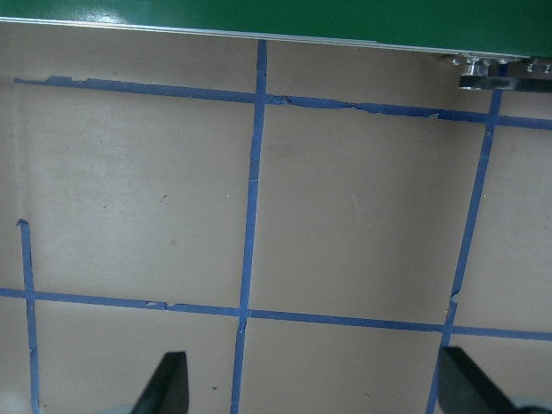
In camera coordinates, the spot at (390, 28) has a depth of 13 in.
From the lens, the spot at (529, 224) is about 18 in away.
From the lens, the spot at (327, 55) is about 16 in away.
